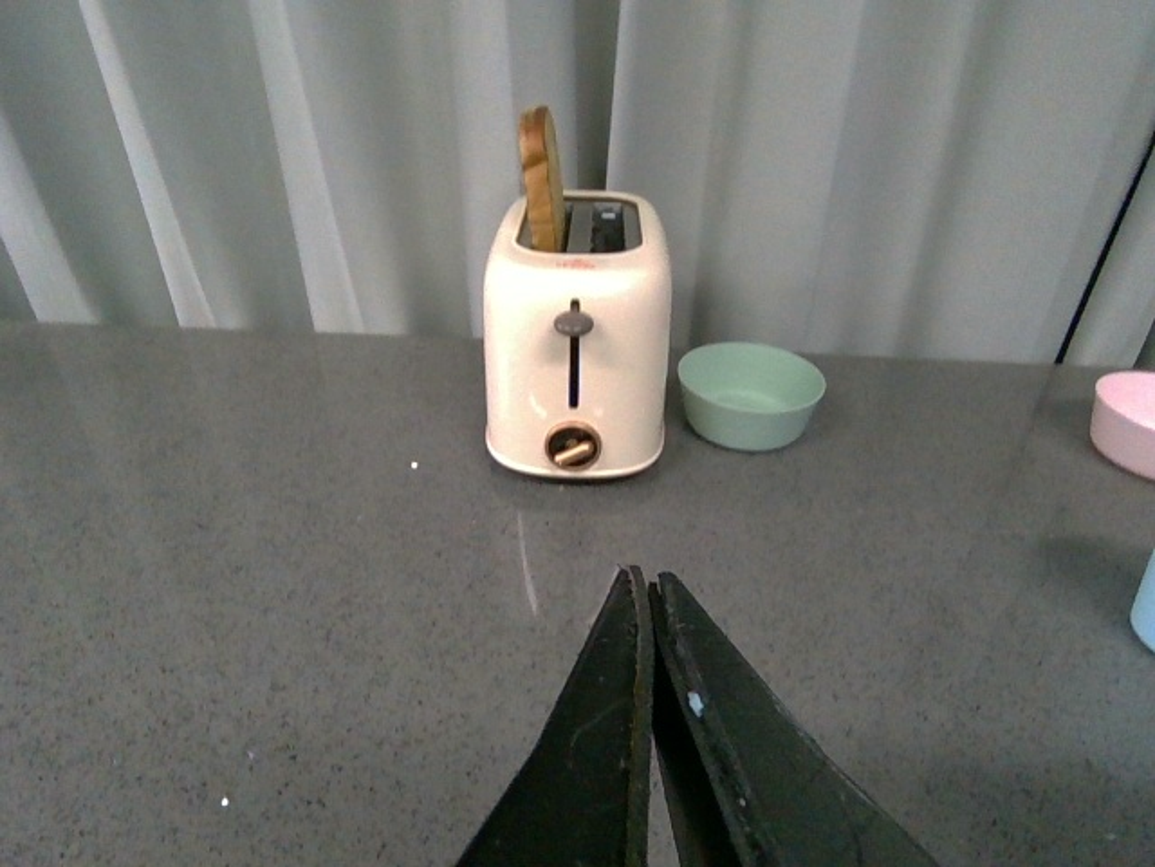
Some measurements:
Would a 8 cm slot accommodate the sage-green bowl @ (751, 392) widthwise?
No.
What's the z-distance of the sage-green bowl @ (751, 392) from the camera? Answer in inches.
25.6 in.
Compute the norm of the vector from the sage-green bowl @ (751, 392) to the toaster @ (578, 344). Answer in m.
0.248 m.
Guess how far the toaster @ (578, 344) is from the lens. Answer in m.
0.458 m.
